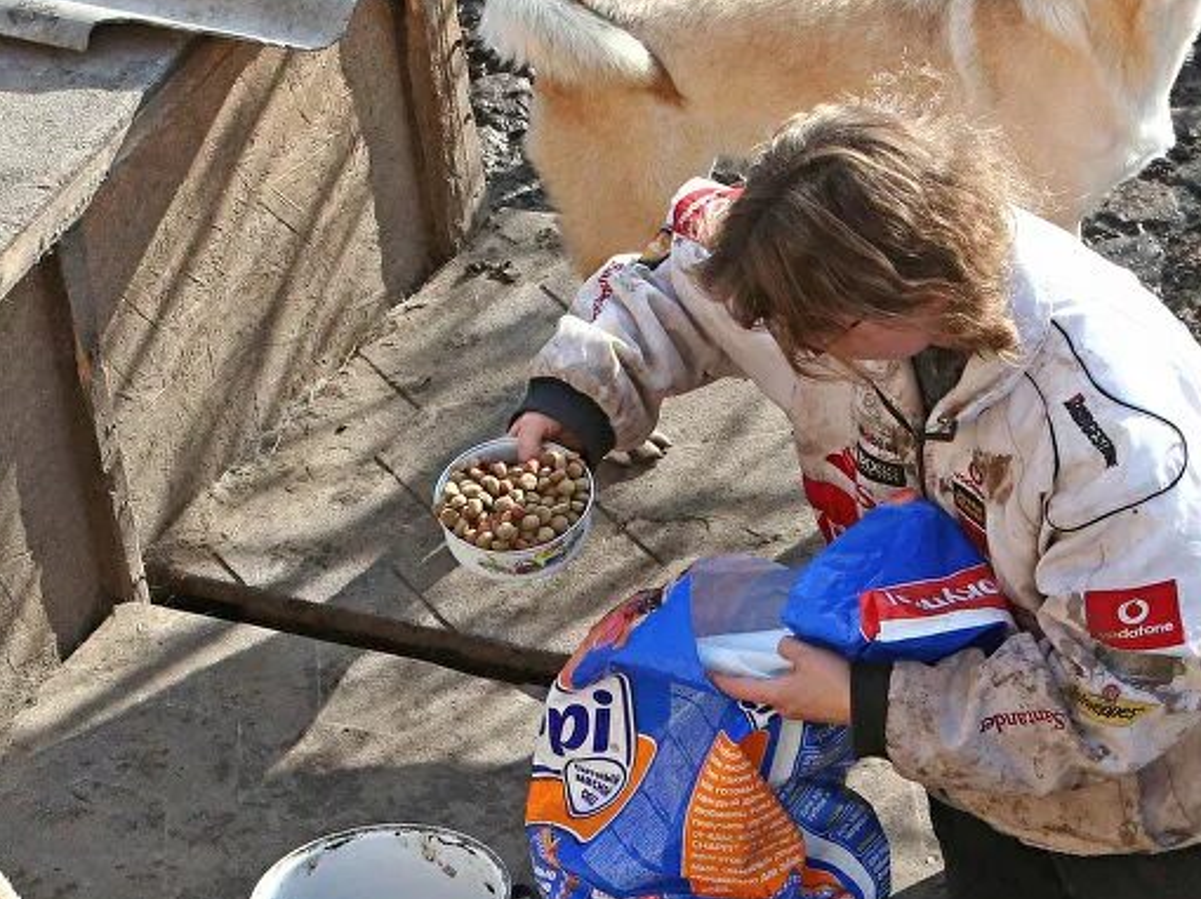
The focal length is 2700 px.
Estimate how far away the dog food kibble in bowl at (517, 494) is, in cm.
448.8
